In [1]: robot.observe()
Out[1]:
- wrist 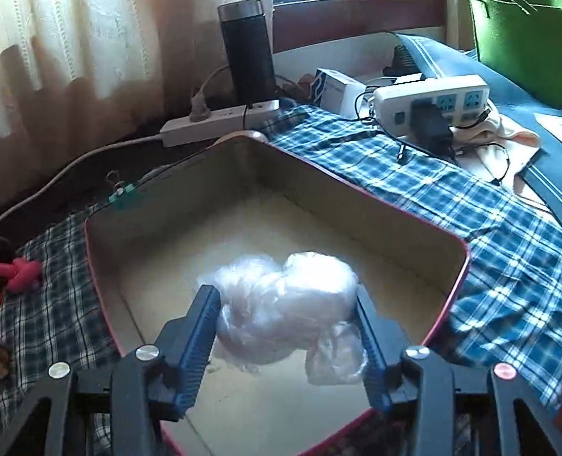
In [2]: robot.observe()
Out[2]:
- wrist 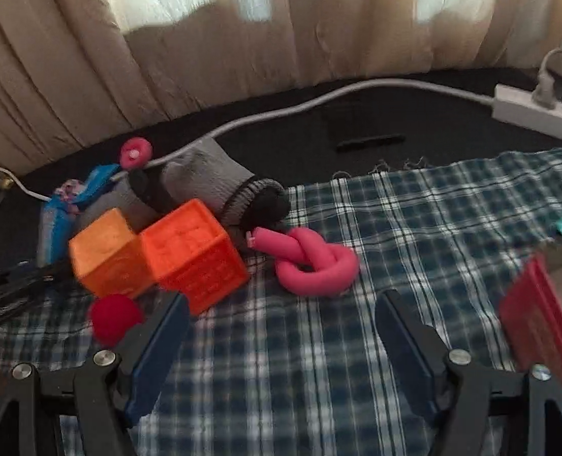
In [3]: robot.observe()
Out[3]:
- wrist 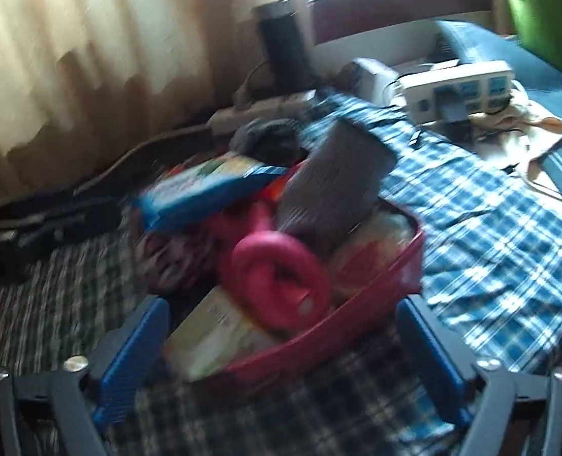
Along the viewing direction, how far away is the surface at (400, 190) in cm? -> 28.7 cm
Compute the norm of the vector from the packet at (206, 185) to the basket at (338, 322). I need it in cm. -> 11.3 cm
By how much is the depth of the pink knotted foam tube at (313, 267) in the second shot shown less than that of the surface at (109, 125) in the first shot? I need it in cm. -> 28.8 cm
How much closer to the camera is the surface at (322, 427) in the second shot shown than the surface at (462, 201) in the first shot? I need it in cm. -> 11.0 cm
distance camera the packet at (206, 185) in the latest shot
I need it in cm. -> 18.9 cm
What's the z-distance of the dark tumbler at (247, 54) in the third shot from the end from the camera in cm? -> 41.0 cm
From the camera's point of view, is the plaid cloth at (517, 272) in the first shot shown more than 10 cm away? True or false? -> true
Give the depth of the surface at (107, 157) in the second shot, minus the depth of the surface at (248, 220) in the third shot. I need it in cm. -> 22.7 cm
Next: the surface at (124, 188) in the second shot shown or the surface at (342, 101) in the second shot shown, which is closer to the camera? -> the surface at (124, 188) in the second shot shown
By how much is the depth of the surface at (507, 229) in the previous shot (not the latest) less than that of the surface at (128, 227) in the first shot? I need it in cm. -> 7.1 cm
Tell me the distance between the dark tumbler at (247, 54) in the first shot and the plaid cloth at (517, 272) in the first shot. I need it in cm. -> 43.5 cm
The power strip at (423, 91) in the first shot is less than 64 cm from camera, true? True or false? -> true
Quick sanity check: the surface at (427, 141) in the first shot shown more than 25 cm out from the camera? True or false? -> true
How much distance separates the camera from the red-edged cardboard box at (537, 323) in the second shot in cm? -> 11.8 cm
